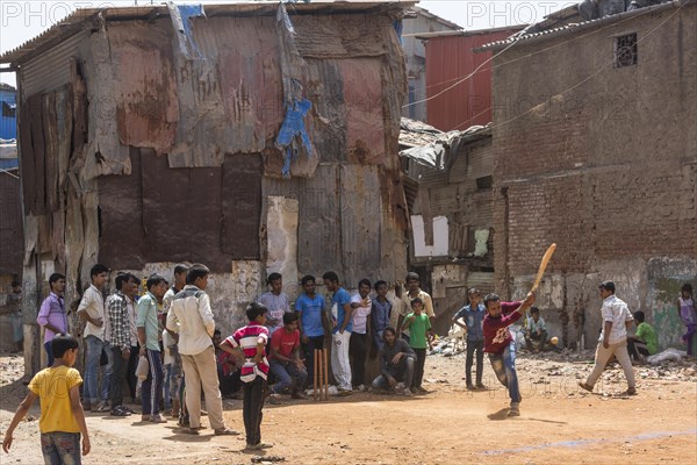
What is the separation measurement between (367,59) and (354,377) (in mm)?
4243

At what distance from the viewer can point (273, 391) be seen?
12.9 meters

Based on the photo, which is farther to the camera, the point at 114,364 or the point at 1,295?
the point at 1,295

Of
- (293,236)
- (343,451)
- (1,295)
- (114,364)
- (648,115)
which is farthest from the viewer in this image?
(1,295)

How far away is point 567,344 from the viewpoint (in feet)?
70.6

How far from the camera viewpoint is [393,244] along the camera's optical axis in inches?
584

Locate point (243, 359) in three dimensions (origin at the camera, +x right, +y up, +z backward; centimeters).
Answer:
(-93, -113, -960)

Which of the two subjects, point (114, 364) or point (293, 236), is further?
point (293, 236)

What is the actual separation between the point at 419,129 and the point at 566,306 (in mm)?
10395

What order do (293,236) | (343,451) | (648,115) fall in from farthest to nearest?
(648,115)
(293,236)
(343,451)

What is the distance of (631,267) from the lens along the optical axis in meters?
20.4

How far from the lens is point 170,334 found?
10.9 meters

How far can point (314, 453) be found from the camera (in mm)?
9141

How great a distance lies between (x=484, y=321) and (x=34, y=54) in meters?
7.51

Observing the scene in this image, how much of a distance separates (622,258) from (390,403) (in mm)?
9028

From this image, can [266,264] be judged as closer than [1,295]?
Yes

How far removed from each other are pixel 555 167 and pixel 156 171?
10665 mm

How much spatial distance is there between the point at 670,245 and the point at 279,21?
30.7 feet

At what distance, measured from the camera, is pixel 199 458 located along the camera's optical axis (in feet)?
29.1

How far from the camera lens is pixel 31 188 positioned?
15.8 m

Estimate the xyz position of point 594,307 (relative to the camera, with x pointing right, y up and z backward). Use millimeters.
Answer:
(4800, -1464, -21125)

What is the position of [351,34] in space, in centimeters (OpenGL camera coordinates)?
(4, 264, -1441)

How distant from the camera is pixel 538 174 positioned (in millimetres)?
22266
